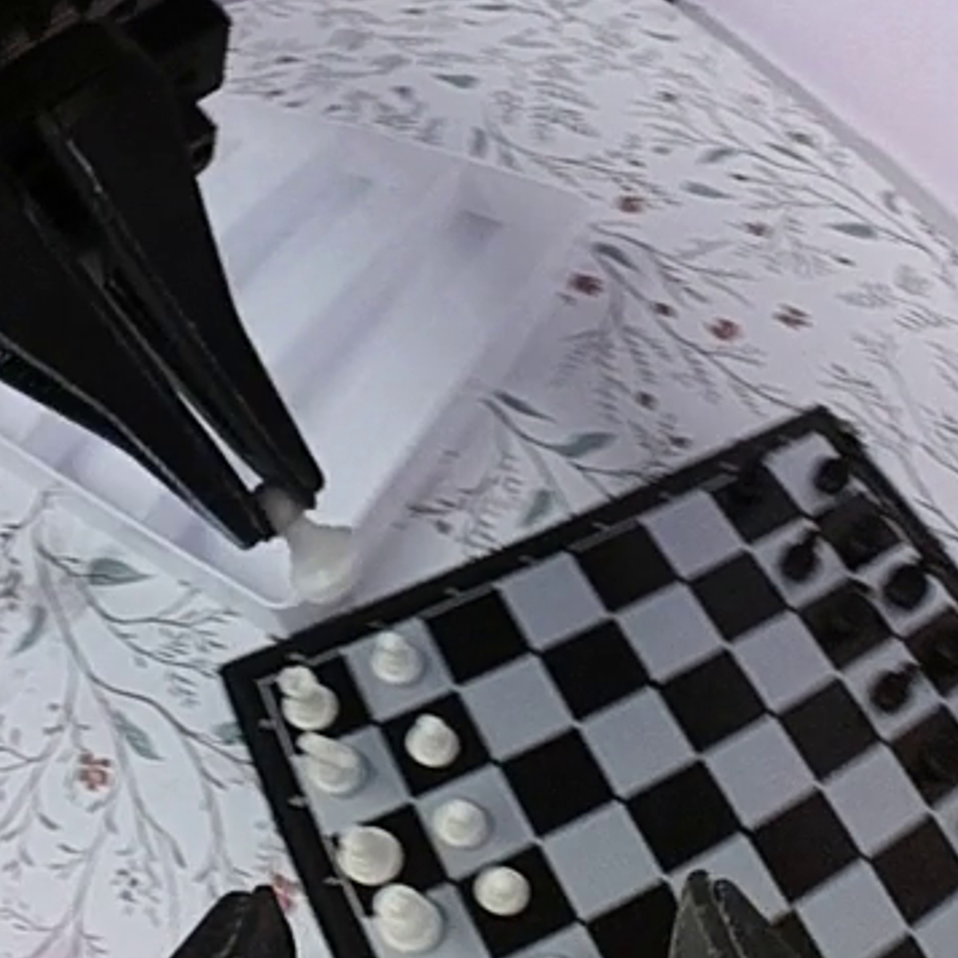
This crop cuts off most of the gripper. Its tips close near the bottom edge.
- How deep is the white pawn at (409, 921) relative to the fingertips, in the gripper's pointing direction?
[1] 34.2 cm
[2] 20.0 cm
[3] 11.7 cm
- [3]
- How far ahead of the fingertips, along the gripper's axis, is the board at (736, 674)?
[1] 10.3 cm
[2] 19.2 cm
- [2]
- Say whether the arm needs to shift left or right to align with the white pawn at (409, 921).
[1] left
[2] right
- [1]
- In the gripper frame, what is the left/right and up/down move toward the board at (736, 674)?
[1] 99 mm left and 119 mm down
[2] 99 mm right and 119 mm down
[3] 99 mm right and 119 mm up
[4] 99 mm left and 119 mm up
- [2]
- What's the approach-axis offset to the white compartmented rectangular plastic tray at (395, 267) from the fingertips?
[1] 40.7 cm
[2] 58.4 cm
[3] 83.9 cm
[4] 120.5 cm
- [1]
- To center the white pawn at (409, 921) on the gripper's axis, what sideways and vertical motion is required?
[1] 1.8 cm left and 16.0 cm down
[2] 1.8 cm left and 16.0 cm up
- [1]
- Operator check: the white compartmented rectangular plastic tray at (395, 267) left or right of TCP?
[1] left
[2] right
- [1]
